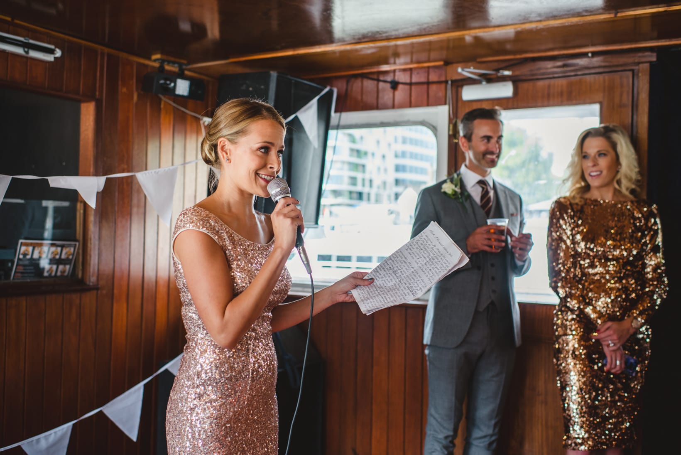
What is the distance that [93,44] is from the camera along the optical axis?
2.99m

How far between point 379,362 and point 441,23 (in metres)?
1.91

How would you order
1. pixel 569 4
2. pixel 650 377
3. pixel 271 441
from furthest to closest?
pixel 650 377, pixel 569 4, pixel 271 441

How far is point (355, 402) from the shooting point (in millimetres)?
3426

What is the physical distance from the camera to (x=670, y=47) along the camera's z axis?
2.84 m

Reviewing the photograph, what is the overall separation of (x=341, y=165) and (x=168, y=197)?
118cm

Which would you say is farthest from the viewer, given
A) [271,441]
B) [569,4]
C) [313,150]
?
[313,150]

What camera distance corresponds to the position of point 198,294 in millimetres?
1376

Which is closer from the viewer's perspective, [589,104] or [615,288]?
[615,288]

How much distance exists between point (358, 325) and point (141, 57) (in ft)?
6.59

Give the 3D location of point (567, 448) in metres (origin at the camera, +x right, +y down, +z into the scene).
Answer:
(0.98, 0.95, 2.45)

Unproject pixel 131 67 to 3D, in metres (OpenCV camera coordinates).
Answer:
(-1.18, -0.91, 3.21)

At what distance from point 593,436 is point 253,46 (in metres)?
2.48

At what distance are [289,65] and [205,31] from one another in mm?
650

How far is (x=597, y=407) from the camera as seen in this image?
240 cm

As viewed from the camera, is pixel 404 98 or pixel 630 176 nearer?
pixel 630 176

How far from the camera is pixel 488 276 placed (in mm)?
2545

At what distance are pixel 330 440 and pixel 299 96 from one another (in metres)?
2.07

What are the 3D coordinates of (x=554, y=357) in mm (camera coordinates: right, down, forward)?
(971, 593, 2578)

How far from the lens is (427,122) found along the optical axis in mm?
3336

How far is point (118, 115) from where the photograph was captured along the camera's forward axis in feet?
10.3

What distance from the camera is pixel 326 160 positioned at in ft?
11.9

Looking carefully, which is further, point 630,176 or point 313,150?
point 313,150
